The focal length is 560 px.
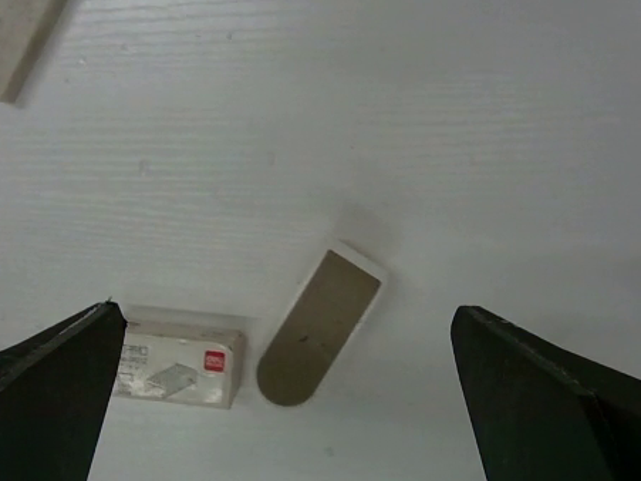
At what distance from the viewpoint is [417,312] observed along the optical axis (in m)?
0.238

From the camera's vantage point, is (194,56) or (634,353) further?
(634,353)

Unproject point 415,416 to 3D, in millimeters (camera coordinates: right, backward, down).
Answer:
(41, -247, 76)

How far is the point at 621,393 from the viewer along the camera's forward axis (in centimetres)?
8.8

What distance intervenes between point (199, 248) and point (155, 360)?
0.049m

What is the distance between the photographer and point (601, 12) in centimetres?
21.8

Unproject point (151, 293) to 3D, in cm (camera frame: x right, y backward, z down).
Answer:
(-7.3, -23.6, 2.3)

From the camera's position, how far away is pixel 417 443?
0.249m

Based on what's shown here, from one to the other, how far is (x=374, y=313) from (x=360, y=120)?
8.0 cm

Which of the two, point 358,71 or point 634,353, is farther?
point 634,353

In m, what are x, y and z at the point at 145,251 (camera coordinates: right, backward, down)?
(-0.074, -0.233, 0.005)

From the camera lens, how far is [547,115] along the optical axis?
8.84 inches

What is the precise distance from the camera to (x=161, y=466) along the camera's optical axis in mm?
251

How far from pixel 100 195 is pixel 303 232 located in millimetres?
87

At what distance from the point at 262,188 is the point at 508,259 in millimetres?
105

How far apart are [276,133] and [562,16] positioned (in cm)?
11.8

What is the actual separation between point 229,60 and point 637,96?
0.523ft

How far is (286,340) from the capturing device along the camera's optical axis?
0.663ft

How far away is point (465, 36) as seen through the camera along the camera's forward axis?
0.718ft

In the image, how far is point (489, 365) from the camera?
4.90 inches
